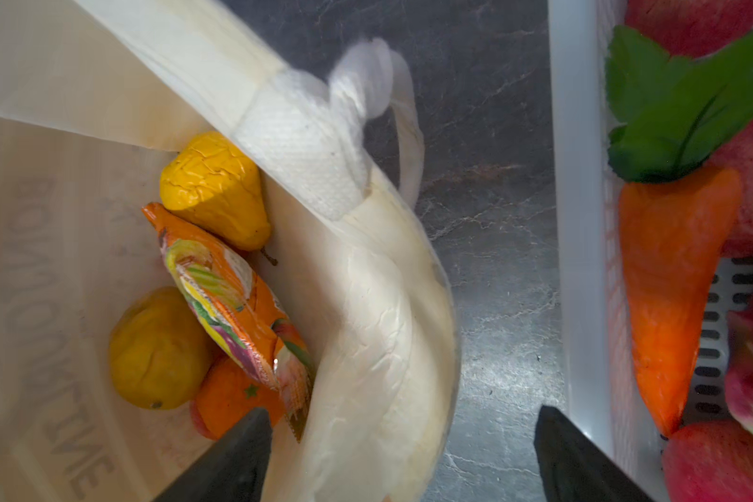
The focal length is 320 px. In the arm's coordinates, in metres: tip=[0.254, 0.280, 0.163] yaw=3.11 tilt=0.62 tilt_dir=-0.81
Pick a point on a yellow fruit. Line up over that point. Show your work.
Yellow fruit: at (209, 181)
Going straight down, the gripper lands at: (493, 309)
Gap right in the image ≈ -0.156 m
Gap up in the image ≈ 0.082 m
Image right, in the arm's axes = (cos(yaw), sin(yaw)) = (cos(3.11), sin(3.11)) = (-1.000, 0.032)
Image up, in the arm's axes = (-sin(yaw), cos(yaw)) = (-0.032, -1.000)
Move = gap right × image right + gap up × image up = -0.156 × (-1.000, 0.032) + 0.082 × (-0.032, -1.000) = (0.153, -0.087) m
Target = tip + move = (0.254, 0.280) + (0.153, -0.087) = (0.407, 0.193) m
Distance to move = √(0.153² + (-0.087)²) = 0.176 m
Lined up to begin with (within 0.02 m)? 0.176 ≥ 0.02, so no
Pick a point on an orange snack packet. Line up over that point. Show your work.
Orange snack packet: at (234, 304)
Going straight down, the gripper lands at: (493, 309)
Gap right in the image ≈ -0.125 m
Gap up in the image ≈ 0.014 m
Image right, in the arm's axes = (cos(yaw), sin(yaw)) = (cos(3.11), sin(3.11)) = (-1.000, 0.032)
Image up, in the arm's axes = (-sin(yaw), cos(yaw)) = (-0.032, -1.000)
Move = gap right × image right + gap up × image up = -0.125 × (-1.000, 0.032) + 0.014 × (-0.032, -1.000) = (0.125, -0.018) m
Target = tip + move = (0.254, 0.280) + (0.125, -0.018) = (0.379, 0.262) m
Distance to move = √(0.125² + (-0.018)²) = 0.126 m
Lined up to begin with (within 0.02 m)? 0.126 ≥ 0.02, so no
